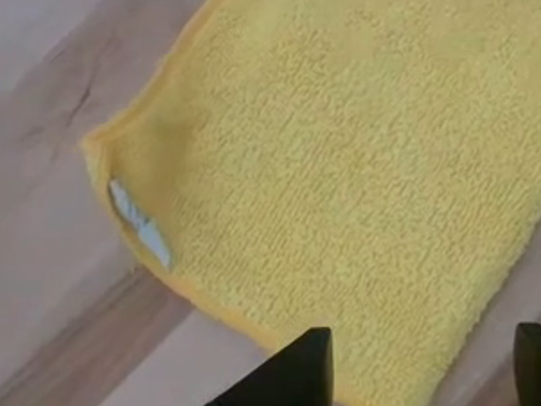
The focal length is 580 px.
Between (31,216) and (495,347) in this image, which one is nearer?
(495,347)

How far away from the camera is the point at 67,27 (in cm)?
27.9

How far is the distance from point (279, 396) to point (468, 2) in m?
0.201

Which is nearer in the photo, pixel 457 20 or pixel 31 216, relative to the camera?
pixel 457 20

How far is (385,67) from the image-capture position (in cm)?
22.9

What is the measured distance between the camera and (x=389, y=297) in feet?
0.681

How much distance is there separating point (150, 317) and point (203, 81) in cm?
9.7

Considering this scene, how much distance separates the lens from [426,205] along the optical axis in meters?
0.212

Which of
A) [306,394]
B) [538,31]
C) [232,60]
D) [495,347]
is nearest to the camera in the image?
[306,394]

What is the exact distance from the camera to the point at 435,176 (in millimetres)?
214

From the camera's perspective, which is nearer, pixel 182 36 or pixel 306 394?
pixel 306 394

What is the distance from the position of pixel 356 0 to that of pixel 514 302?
0.135 meters

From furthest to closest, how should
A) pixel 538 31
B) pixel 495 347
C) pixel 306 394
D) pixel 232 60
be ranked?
pixel 232 60 → pixel 538 31 → pixel 495 347 → pixel 306 394

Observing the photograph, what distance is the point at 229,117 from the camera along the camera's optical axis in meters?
0.241

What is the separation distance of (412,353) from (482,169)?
73 millimetres

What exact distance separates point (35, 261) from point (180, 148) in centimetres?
7.7

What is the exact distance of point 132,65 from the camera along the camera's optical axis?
0.871 ft

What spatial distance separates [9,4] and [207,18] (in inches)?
3.83

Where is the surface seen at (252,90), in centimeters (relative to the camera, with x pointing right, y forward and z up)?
(-0.6, 24.1, 4.4)

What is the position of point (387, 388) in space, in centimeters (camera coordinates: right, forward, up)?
(4.2, 20.1, -6.7)

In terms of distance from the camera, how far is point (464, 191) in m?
0.209

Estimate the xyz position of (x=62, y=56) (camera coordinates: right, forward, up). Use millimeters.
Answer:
(-89, 276, 63)

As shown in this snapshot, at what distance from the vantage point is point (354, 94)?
23.0cm
